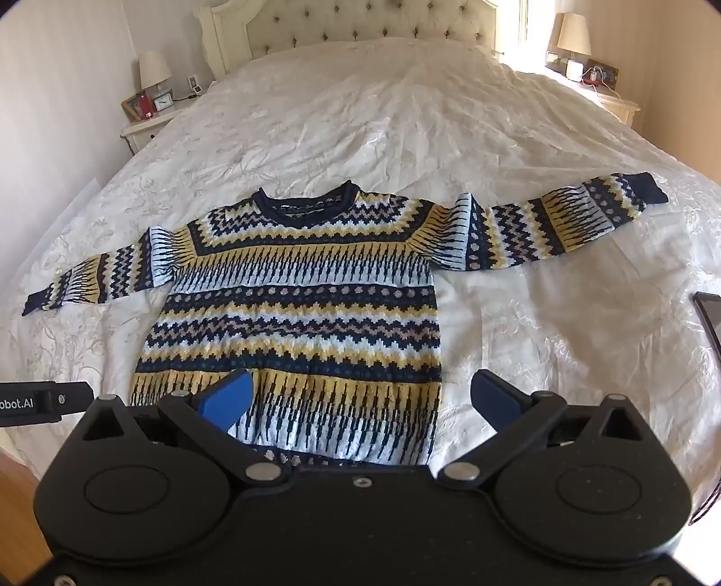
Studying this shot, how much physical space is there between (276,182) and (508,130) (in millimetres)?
578

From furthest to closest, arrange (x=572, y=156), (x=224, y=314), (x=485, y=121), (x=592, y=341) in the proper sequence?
(x=485, y=121), (x=572, y=156), (x=224, y=314), (x=592, y=341)

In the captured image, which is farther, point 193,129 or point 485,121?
point 193,129

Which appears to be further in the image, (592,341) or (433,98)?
(433,98)

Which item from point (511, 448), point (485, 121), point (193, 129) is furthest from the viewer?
point (193, 129)

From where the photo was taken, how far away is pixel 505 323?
37.6 centimetres

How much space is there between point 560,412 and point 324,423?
27.9cm

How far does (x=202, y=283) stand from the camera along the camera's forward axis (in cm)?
46.9

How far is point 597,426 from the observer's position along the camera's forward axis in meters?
0.06

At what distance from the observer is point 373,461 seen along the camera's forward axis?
0.30 metres

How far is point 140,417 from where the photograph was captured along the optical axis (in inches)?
2.92

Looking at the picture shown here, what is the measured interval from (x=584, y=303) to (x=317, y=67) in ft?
4.42

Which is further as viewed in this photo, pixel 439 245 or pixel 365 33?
pixel 365 33

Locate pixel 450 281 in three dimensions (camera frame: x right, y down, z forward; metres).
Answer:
(0.114, -0.020, 0.436)

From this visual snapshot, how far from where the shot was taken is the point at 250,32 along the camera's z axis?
130.5 centimetres

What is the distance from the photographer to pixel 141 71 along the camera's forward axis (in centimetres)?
131.0

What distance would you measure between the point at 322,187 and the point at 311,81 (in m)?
0.82

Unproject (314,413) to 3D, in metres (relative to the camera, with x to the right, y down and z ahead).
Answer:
(-0.051, 0.119, 0.327)

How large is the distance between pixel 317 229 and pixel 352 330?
0.21 meters

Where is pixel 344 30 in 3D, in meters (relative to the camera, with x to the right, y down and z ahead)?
(-0.099, -1.345, 1.312)

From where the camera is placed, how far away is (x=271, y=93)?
1061mm

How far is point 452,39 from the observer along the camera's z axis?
1257 millimetres

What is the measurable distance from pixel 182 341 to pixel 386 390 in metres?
0.27
